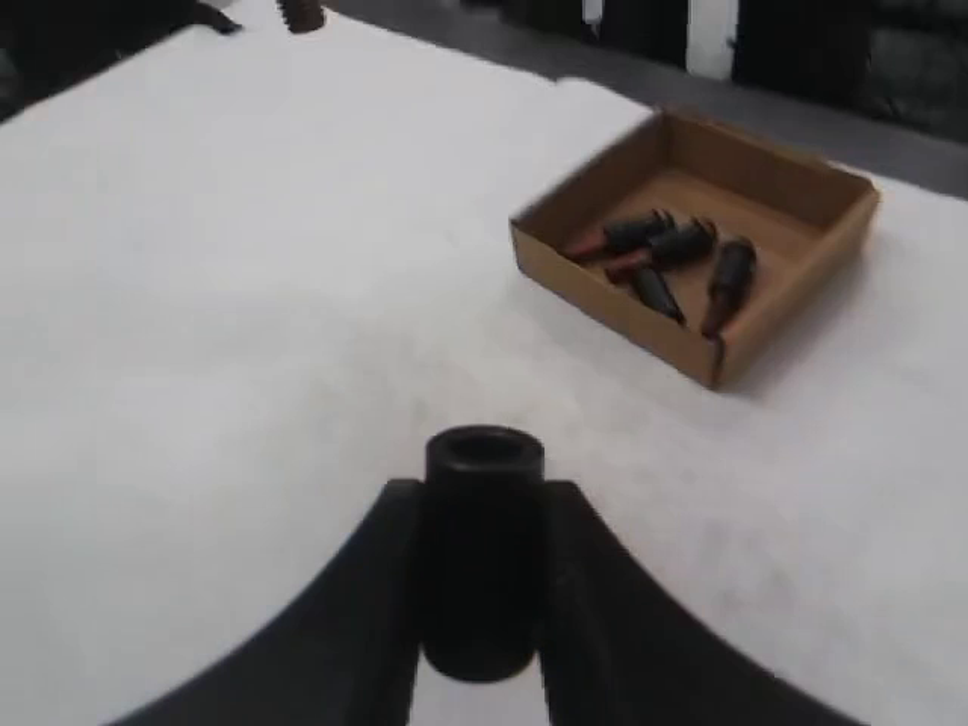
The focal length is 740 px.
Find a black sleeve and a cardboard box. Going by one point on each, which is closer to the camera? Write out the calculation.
Black sleeve: pixel (481, 567), depth ≈ 10.5 cm
Cardboard box: pixel (613, 307), depth ≈ 41.6 cm
Comparison: 10.5 < 41.6
Answer: black sleeve
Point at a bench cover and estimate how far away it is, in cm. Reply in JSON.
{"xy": [229, 335], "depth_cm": 46.4}
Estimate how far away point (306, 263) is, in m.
0.502
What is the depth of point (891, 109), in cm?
169.3
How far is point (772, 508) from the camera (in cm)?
34.3
